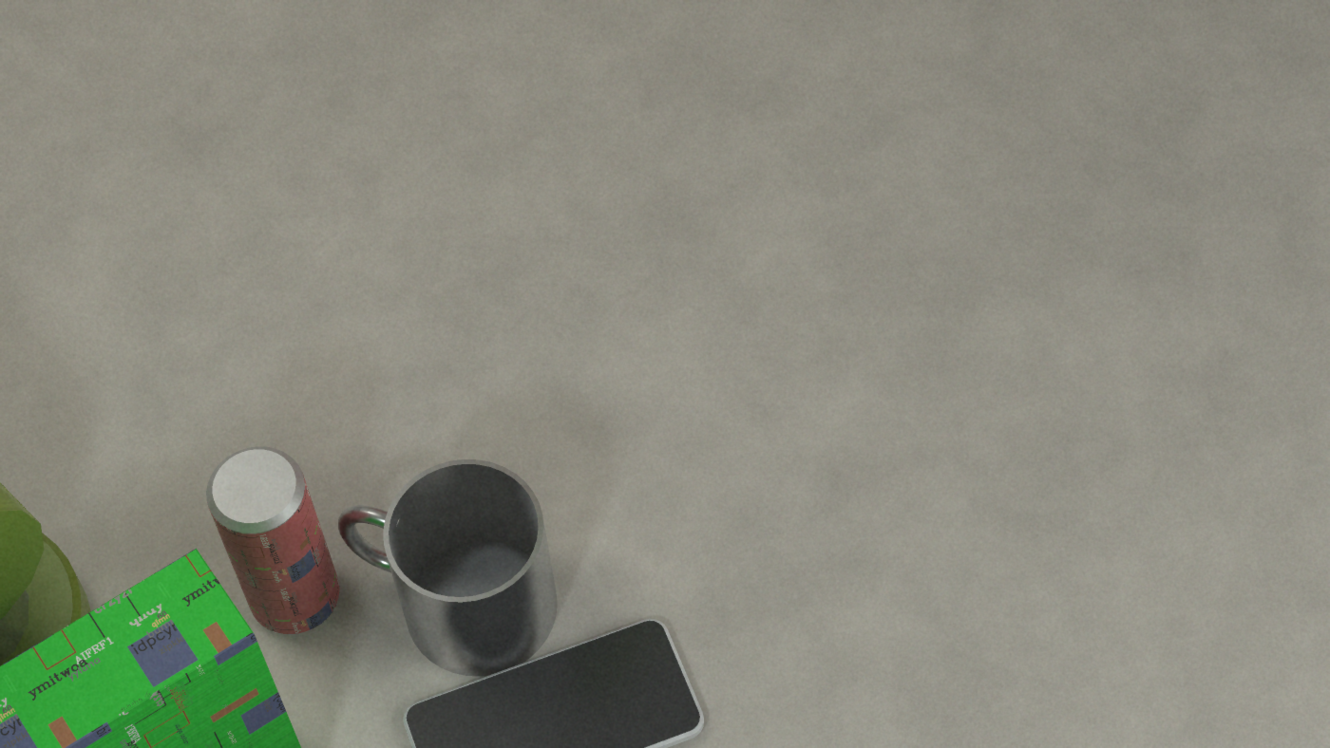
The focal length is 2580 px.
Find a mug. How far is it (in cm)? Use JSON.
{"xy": [465, 554], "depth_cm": 150.2}
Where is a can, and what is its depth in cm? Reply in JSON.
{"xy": [274, 539], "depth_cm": 138.3}
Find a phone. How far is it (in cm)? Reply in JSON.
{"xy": [571, 700], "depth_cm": 144.7}
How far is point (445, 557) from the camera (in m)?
1.502
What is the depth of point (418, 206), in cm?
163.6
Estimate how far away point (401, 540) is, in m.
1.444
